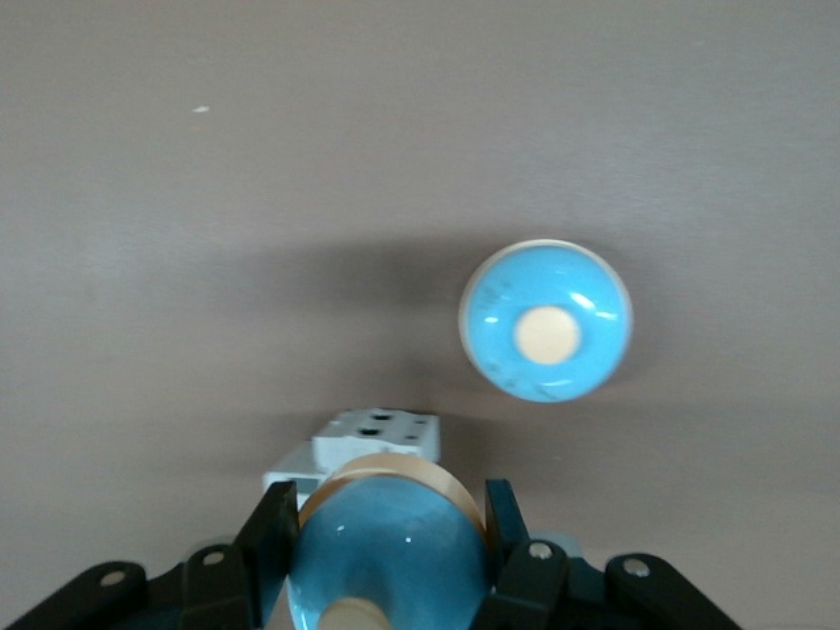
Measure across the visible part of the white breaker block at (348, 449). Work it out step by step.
Real size ≈ 7.6 cm
Edges: (264, 477), (438, 421)
Size in the image = √((438 - 264)² + (477 - 421)²) = 183 px
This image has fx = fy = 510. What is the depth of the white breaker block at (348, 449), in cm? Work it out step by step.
Distance = focal length · real size / size in the image = 510 · 7.6 / 183 = 21.2 cm
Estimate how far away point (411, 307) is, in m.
0.220
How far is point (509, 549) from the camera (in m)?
0.118
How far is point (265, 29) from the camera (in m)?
0.213
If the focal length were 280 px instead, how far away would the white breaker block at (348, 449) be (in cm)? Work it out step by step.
Distance = focal length · real size / size in the image = 280 · 7.6 / 183 = 11.6 cm
